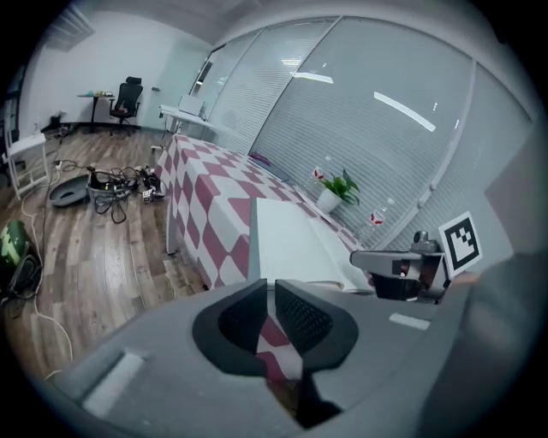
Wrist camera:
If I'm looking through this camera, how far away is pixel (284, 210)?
0.310 meters.
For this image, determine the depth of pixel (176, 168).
0.360 meters.
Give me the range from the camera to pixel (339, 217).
0.654 meters.
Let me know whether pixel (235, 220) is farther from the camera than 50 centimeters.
No.
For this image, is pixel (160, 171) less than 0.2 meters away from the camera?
No.
